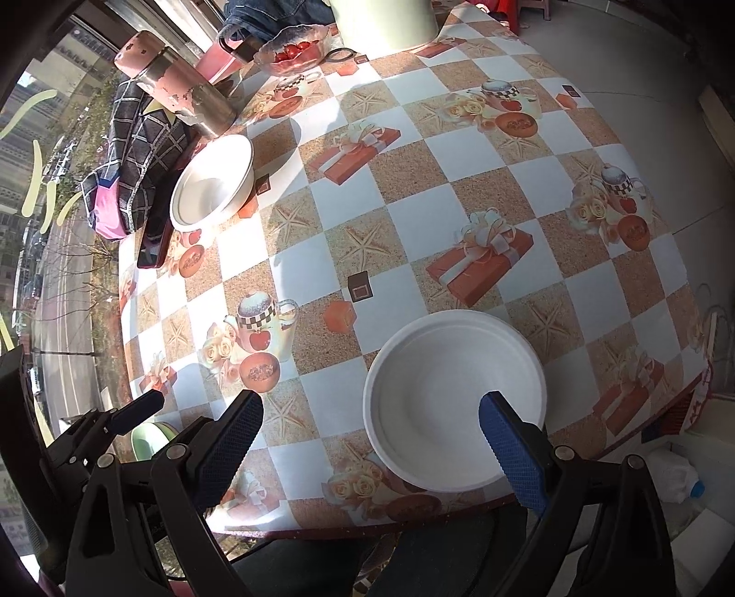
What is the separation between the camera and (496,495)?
20.3 cm

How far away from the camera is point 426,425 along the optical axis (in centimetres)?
21.9

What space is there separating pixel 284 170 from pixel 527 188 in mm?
261

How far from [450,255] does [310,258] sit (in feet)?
0.431

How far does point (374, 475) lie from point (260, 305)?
0.201 meters

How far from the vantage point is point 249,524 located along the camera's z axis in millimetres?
255

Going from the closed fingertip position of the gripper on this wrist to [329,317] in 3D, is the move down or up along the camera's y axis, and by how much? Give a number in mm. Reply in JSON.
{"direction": "up", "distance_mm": 33}

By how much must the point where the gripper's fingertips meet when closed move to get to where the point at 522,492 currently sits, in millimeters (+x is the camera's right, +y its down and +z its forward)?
(47, 21, -62)

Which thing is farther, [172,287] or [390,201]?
[172,287]

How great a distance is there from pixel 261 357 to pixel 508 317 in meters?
0.236

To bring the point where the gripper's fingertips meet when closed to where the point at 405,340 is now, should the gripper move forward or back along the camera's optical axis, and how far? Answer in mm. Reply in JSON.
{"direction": "forward", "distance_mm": 68}

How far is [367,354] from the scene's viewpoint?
0.246 meters

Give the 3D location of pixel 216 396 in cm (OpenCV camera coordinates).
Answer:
(-17.5, 9.4, 27.9)

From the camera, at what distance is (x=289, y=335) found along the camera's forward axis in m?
0.264

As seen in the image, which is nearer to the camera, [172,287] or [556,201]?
[556,201]

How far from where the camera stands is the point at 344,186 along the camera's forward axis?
268 millimetres

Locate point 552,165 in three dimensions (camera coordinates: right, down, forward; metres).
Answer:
(0.190, -0.154, 0.221)

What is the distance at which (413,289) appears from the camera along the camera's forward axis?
9.54 inches

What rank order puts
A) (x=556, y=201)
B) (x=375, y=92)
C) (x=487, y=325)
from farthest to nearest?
(x=375, y=92) > (x=556, y=201) > (x=487, y=325)

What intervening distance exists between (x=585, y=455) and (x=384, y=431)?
19.9cm

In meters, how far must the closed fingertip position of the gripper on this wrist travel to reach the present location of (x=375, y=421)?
0.077

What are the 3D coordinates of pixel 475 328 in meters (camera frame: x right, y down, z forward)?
(0.073, 0.010, 0.189)

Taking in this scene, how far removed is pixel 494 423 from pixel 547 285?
0.176 meters

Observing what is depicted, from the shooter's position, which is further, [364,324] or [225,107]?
[225,107]

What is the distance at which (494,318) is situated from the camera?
7.06 inches

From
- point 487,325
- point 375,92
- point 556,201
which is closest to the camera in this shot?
point 487,325

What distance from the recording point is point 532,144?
22.7 centimetres
